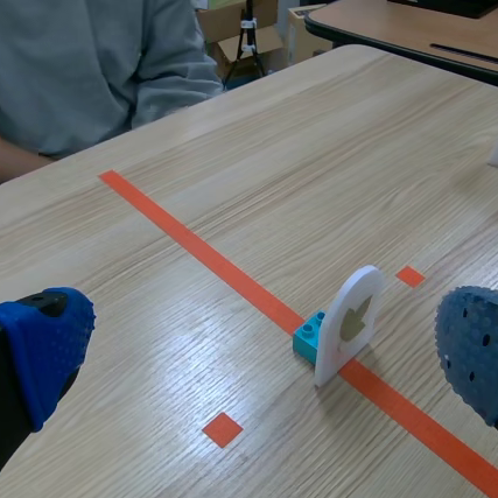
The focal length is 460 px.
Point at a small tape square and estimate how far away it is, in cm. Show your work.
Position in the image: (223, 428)
Edges: (213, 420), (233, 440)
Apparent size = √((233 − 213)² + (440 − 420)²) = 28 px
Actual size ≈ 1.9 cm
Depth = focal length × actual size / apparent size = 460 × 1.9 / 28 = 31.2 cm
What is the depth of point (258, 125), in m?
0.592
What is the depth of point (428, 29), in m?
0.801
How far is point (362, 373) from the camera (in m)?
0.337
